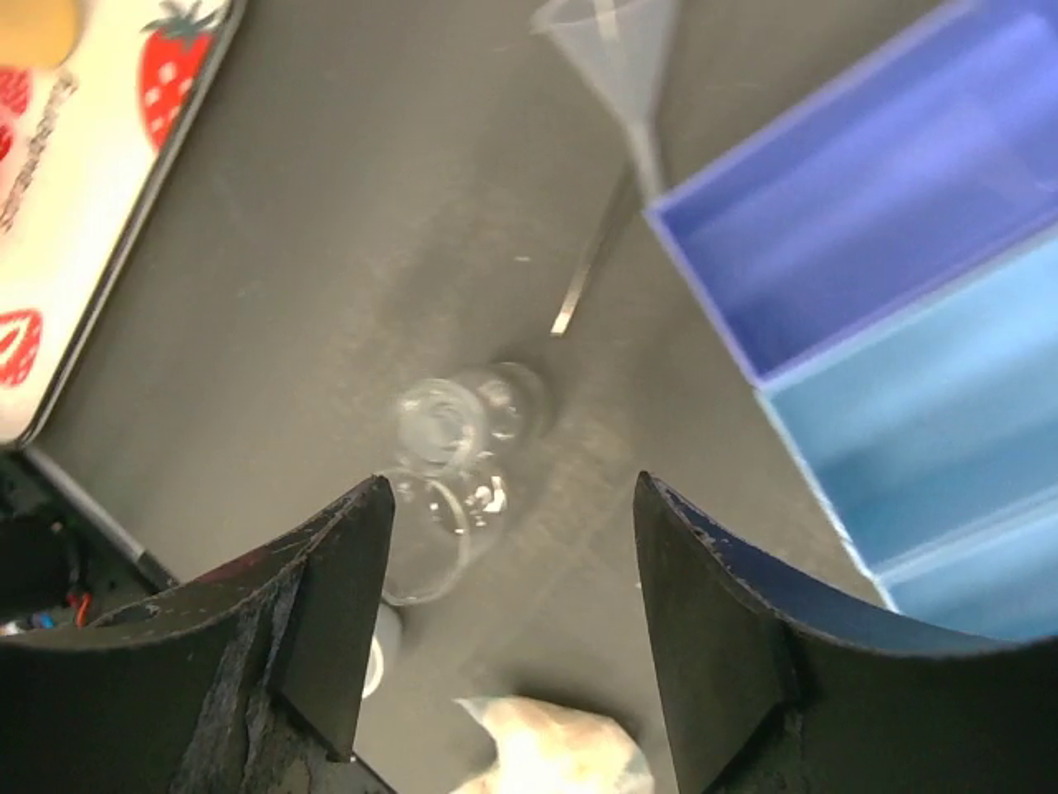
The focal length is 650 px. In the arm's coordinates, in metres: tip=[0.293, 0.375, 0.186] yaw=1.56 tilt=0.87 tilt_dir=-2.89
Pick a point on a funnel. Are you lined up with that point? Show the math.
Funnel: pixel (615, 40)
Where the gripper would land if lowered vertically: (619, 431)
Gap right in the picture ~ -0.002 m
Gap up in the picture ~ 0.179 m
Picture right, in the arm's axes = (cos(yaw), sin(yaw)) = (cos(1.56), sin(1.56)) = (0.011, 1.000)
Picture up, in the arm's axes = (-sin(yaw), cos(yaw)) = (-1.000, 0.011)
Move = gap right * picture right + gap up * picture up = -0.002 * (0.011, 1.000) + 0.179 * (-1.000, 0.011) = (-0.179, 0.000) m
Goal = tip + move = (0.293, 0.375) + (-0.179, 0.000) = (0.114, 0.375) m
Distance to move = sqrt((-0.179)**2 + 0.000**2) = 0.179 m
Lined up (within 0.02 m)? 0.179 >= 0.02, so no
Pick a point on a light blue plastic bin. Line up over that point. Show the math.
Light blue plastic bin: pixel (923, 430)
Where the gripper would land if lowered vertically: (619, 431)
Gap right in the picture ~ 0.130 m
Gap up in the picture ~ 0.004 m
Picture right, in the arm's axes = (cos(yaw), sin(yaw)) = (cos(1.56), sin(1.56)) = (0.011, 1.000)
Picture up, in the arm's axes = (-sin(yaw), cos(yaw)) = (-1.000, 0.011)
Move = gap right * picture right + gap up * picture up = 0.130 * (0.011, 1.000) + 0.004 * (-1.000, 0.011) = (-0.003, 0.130) m
Goal = tip + move = (0.293, 0.375) + (-0.003, 0.130) = (0.290, 0.505) m
Distance to move = sqrt((-0.003)**2 + 0.130**2) = 0.130 m
Lined up before the move (within 0.02 m)? 0.130 >= 0.02, so no
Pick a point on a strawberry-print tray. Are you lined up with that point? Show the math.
Strawberry-print tray: pixel (93, 128)
Where the gripper would land if lowered vertically: (619, 431)
Gap right in the picture ~ -0.316 m
Gap up in the picture ~ 0.172 m
Picture right, in the arm's axes = (cos(yaw), sin(yaw)) = (cos(1.56), sin(1.56)) = (0.011, 1.000)
Picture up, in the arm's axes = (-sin(yaw), cos(yaw)) = (-1.000, 0.011)
Move = gap right * picture right + gap up * picture up = -0.316 * (0.011, 1.000) + 0.172 * (-1.000, 0.011) = (-0.175, -0.314) m
Goal = tip + move = (0.293, 0.375) + (-0.175, -0.314) = (0.118, 0.061) m
Distance to move = sqrt((-0.175)**2 + (-0.314)**2) = 0.359 m
Lined up (within 0.02 m)? 0.359 >= 0.02, so no
